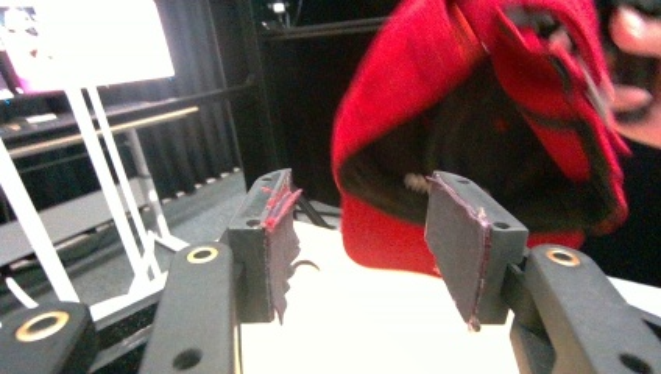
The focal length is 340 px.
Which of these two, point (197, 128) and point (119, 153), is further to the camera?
point (197, 128)

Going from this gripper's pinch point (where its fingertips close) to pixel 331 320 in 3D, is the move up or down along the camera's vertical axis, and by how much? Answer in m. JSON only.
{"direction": "down", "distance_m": 0.169}

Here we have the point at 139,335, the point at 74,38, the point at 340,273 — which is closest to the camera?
the point at 139,335

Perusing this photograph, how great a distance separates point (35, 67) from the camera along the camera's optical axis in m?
1.288

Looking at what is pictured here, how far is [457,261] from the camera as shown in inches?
3.48

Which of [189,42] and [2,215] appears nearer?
[2,215]

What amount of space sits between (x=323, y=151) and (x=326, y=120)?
16.8 cm

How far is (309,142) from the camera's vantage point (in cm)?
171.8

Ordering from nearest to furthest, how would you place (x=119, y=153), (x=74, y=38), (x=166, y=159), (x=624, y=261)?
1. (x=624, y=261)
2. (x=74, y=38)
3. (x=119, y=153)
4. (x=166, y=159)

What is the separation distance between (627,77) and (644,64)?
0.033ft

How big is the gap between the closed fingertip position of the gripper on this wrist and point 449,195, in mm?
31

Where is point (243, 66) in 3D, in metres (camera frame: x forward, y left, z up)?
(1.490, 0.383, 0.536)

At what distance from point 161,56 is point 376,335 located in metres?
1.676

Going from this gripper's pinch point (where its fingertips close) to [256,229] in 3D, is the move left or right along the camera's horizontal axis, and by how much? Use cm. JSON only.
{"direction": "left", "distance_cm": 2.6}

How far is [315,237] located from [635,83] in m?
0.506

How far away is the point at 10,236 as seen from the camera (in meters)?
1.343

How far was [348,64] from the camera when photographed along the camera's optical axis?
141.9cm

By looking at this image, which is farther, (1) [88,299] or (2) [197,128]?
(2) [197,128]

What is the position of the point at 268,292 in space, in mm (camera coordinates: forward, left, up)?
(77, 14, -24)

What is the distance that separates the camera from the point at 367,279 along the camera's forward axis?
1.707ft

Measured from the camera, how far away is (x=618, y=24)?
20.3 cm

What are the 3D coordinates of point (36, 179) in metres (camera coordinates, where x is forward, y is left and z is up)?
(1.667, 1.460, 0.038)

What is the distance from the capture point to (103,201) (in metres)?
1.601

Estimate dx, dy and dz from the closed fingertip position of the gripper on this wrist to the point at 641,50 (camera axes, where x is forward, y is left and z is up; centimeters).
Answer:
(9.5, -18.3, 9.2)

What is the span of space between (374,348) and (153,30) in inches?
67.37

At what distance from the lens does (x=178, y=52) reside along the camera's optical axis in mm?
2219

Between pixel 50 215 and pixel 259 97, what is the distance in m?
1.028
